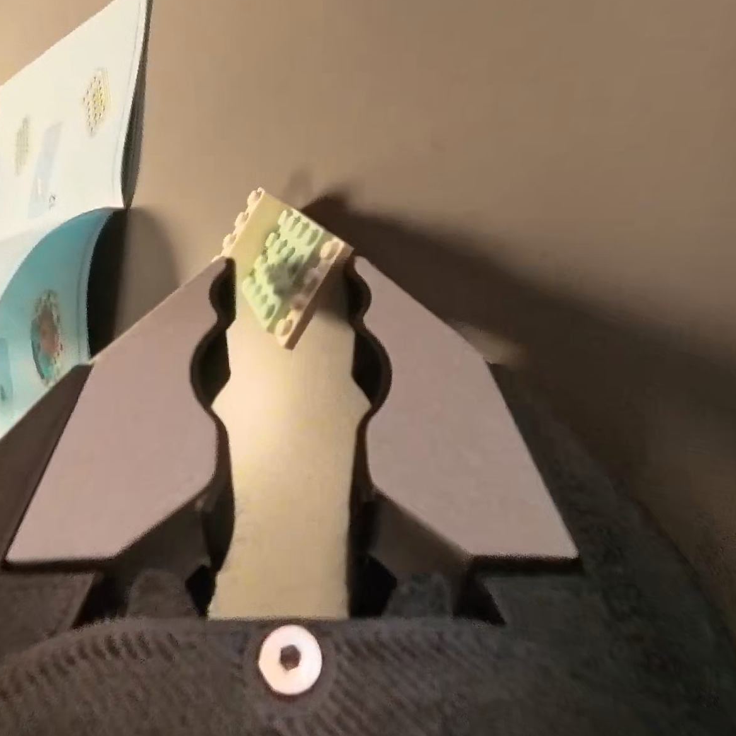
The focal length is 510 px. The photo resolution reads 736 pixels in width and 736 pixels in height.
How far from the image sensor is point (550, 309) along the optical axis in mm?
127

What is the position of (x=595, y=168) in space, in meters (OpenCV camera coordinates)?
(0.052, -0.048, 0.124)

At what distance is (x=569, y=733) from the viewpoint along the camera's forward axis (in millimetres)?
53

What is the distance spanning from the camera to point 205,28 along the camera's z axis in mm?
199

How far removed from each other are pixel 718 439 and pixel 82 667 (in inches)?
4.47

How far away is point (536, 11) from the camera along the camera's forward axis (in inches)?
5.21

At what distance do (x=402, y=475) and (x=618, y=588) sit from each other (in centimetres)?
2.8

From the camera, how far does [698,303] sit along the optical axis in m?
0.114

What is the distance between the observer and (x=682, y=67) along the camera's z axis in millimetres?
117

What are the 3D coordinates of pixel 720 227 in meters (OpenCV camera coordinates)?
(0.070, -0.030, 0.112)

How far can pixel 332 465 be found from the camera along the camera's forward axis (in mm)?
152

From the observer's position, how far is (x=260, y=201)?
148mm

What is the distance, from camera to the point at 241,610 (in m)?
0.164

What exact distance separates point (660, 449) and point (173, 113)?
0.215 m

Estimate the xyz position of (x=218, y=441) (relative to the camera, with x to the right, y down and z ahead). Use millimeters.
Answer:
(-24, 11, 77)
